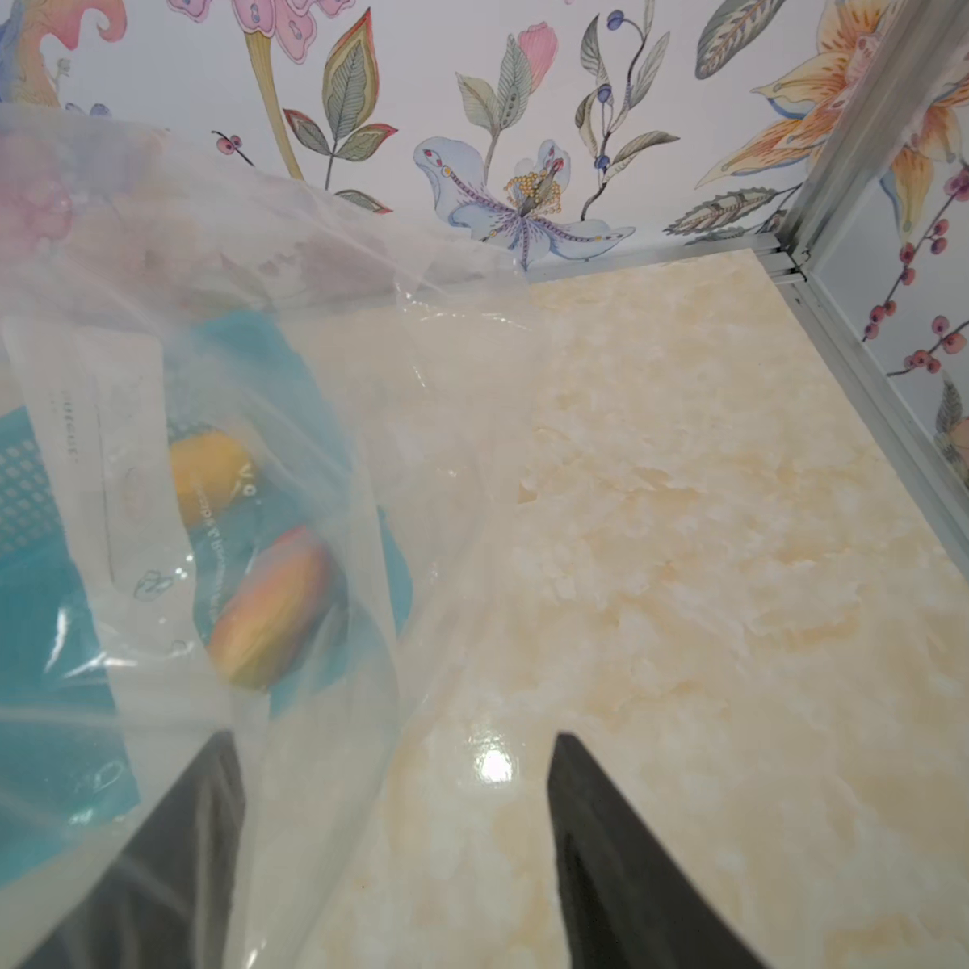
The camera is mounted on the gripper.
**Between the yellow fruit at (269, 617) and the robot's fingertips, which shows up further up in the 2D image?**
The yellow fruit at (269, 617).

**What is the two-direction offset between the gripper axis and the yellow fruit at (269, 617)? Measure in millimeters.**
Left 89 millimeters, then down 148 millimeters.

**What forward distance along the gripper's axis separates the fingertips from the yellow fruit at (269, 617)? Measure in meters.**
0.207 meters.

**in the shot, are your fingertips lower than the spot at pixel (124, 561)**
Yes.

